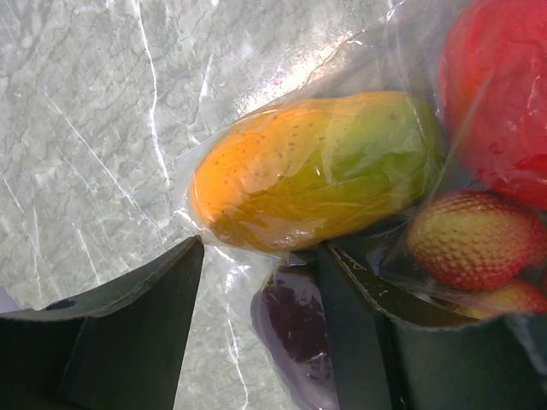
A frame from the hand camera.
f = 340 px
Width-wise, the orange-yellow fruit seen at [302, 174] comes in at fifty-four millimetres.
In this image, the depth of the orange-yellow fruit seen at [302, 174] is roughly one hundred twenty-two millimetres.
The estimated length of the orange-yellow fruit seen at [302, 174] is ninety-eight millimetres.
